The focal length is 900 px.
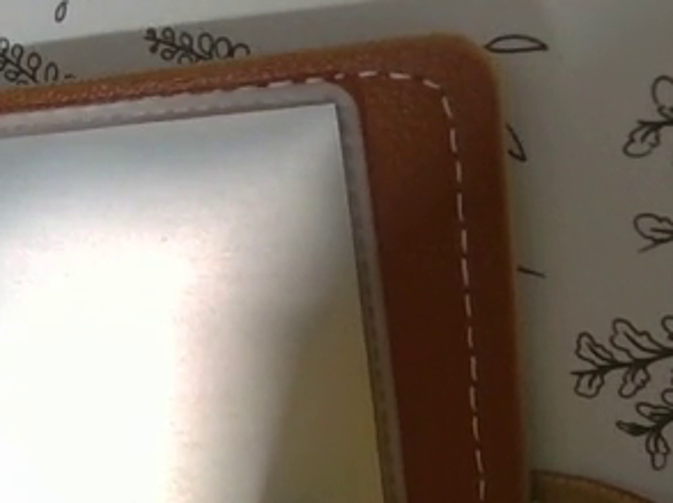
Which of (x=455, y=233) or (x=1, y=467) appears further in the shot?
(x=1, y=467)

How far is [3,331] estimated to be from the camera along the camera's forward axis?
0.090 meters

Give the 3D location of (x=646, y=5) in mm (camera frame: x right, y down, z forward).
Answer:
(24, -19, 73)

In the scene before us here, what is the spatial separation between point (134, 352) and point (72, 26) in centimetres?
3.3

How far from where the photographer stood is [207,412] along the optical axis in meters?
0.087

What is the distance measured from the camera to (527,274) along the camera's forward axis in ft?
0.268

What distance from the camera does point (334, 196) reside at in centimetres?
7.7

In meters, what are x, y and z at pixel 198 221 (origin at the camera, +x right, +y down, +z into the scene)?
(-0.013, -0.003, 0.081)

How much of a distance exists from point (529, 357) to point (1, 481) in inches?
2.30

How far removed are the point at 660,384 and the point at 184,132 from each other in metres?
0.047

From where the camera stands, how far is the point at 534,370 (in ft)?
0.275

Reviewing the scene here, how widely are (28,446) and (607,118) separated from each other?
0.218ft

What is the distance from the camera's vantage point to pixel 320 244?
78 mm

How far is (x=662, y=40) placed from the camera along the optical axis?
74 millimetres

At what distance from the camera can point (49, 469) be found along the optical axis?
9.4cm

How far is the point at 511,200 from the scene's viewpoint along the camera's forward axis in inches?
3.16

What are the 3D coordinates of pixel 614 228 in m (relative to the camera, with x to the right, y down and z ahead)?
(0.023, -0.002, 0.079)

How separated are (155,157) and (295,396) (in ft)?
0.084

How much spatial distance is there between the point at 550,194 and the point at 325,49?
0.076 feet
